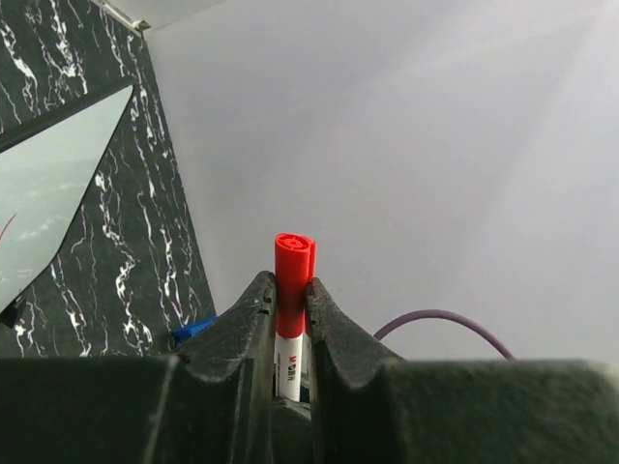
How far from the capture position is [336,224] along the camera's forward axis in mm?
740

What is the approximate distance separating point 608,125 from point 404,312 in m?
0.43

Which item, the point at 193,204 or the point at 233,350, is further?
the point at 193,204

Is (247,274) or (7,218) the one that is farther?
(247,274)

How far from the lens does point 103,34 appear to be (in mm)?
634

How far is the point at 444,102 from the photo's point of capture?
701 mm

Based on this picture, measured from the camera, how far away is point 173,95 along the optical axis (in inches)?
31.37

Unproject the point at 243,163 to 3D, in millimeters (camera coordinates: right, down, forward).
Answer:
(-123, -126, 771)

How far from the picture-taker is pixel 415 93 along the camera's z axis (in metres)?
0.71

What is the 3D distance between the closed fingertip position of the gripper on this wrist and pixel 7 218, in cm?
17.9

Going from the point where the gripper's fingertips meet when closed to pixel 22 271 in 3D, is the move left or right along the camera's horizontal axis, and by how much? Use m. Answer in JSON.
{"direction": "left", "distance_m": 0.215}

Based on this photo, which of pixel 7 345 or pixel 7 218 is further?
pixel 7 345

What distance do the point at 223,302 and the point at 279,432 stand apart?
0.62 m

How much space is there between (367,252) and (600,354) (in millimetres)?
391

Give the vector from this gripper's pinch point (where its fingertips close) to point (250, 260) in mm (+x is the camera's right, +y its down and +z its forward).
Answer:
(-101, 34, 621)

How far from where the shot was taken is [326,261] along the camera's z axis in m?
0.74

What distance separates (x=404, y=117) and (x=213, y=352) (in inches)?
27.39

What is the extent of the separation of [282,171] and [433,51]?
324 mm

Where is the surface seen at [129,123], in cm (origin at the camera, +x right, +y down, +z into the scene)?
(-28.0, -16.9, 63.9)

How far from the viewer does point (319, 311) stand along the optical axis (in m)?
0.10

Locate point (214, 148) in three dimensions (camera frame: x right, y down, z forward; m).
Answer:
(-0.180, -0.157, 0.782)

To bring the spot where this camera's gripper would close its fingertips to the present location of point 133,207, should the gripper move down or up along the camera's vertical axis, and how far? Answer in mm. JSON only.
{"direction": "up", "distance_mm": 55}

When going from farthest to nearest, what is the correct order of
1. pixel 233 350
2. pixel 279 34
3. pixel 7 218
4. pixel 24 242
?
pixel 279 34 > pixel 24 242 > pixel 7 218 > pixel 233 350

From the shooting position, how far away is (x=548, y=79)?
66.3cm

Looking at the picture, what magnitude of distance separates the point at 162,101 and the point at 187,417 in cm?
85.2

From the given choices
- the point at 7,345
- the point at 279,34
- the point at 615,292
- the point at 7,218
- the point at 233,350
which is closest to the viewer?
the point at 233,350

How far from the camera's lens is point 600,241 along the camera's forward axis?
0.65m
